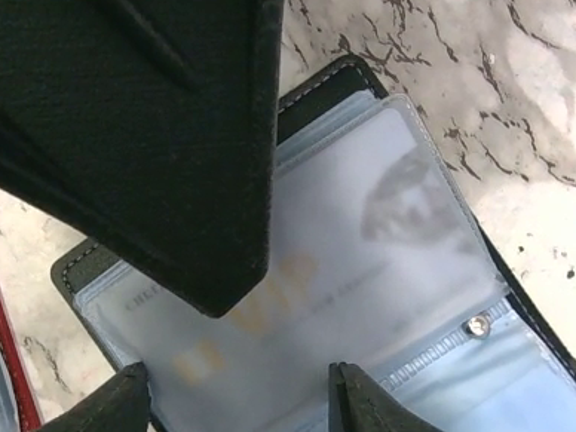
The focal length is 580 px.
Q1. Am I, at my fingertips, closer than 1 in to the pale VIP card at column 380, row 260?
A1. no

